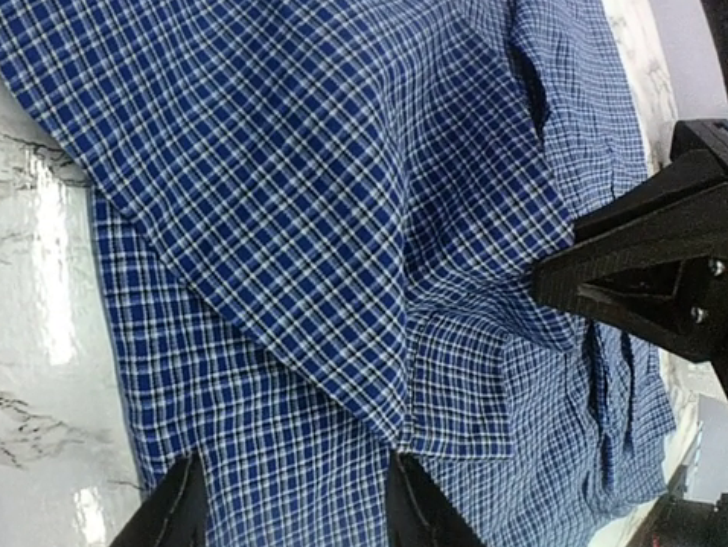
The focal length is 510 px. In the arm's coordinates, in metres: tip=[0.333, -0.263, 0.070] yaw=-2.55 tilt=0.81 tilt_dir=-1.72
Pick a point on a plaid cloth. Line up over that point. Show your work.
Plaid cloth: at (323, 66)
Going straight down, the gripper lands at: (187, 421)
Error right in the picture ≈ 0.029 m
Error up in the picture ≈ 0.101 m
Picture right, in the arm's axes = (cos(yaw), sin(yaw)) = (cos(-2.55), sin(-2.55)) = (-0.830, -0.558)
Picture up, in the arm's axes = (-sin(yaw), cos(yaw)) = (0.558, -0.830)
Move = error right × picture right + error up × picture up = 0.029 × (-0.830, -0.558) + 0.101 × (0.558, -0.830) = (0.032, -0.100) m
Goal = tip + move = (0.333, -0.263) + (0.032, -0.100) = (0.365, -0.363) m
Distance to move = √(0.032² + (-0.100)²) = 0.105 m
Lined up already (within 0.02 m)? 0.105 ≥ 0.02, so no
